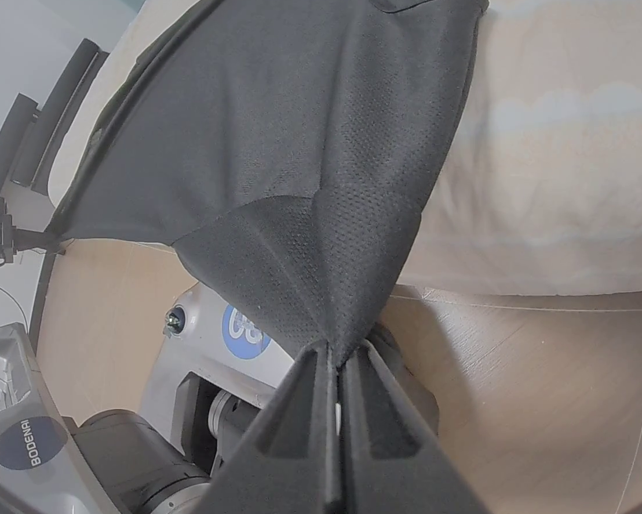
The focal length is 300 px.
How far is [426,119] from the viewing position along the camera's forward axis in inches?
4.74

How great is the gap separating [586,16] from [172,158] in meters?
0.34

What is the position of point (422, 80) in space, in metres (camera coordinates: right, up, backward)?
(0.050, 0.084, -0.125)

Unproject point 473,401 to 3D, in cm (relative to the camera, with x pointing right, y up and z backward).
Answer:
(23.8, -24.0, -44.4)

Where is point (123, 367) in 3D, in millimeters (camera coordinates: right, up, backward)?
(-766, -467, -1068)

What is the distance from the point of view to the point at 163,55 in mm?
373

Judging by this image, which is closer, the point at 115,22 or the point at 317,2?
the point at 317,2

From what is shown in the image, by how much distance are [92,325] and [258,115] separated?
161.7 cm

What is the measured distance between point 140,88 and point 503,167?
1.683ft

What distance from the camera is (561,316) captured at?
0.41 metres

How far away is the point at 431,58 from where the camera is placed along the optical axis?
0.407 ft

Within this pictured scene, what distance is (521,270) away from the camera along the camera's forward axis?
0.19 m

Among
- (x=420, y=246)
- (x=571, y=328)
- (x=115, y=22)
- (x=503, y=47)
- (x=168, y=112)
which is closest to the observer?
(x=503, y=47)

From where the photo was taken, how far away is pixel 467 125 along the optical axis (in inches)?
5.07

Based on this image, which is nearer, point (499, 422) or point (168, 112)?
point (168, 112)

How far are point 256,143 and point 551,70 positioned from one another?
190mm

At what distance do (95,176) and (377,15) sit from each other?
18.16 inches

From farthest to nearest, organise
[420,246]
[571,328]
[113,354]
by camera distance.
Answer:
[113,354], [571,328], [420,246]

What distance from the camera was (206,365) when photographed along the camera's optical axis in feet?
1.42

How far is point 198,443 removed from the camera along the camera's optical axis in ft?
1.54

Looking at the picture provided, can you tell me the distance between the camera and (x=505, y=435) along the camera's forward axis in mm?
422

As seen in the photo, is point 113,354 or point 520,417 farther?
point 113,354

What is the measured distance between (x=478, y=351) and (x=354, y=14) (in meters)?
0.50
